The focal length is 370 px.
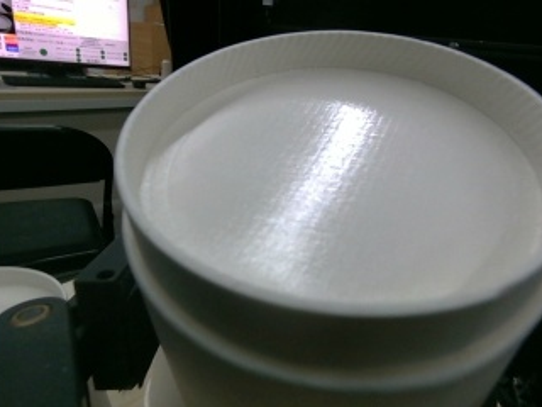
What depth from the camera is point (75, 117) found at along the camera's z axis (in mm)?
1488

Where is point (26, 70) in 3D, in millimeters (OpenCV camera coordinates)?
(-1067, -581, 1627)

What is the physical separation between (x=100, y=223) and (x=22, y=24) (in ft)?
3.306

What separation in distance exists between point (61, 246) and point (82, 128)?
2.206ft

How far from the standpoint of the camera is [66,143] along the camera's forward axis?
88.4cm

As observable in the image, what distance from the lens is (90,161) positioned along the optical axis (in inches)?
37.48

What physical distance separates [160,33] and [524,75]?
167.5 centimetres

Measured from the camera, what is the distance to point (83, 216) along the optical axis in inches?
47.16

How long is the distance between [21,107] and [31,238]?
0.573 m

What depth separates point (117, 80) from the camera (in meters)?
1.776

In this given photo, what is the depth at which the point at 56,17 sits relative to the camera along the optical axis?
1.611m

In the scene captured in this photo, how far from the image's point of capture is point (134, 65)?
190.5 cm

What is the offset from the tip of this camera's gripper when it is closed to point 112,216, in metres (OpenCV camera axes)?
(-0.502, 0.031, 1.036)

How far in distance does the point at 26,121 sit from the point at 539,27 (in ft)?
5.432

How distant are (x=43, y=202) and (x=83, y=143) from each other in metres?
0.476

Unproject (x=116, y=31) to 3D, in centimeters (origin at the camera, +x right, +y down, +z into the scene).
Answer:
(-74.3, -82.6, 177.8)

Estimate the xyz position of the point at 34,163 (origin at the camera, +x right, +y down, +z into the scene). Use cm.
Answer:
(-56.2, -9.5, 88.9)

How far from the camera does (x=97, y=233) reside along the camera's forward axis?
1.126 metres

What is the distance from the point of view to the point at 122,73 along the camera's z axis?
188.5 cm
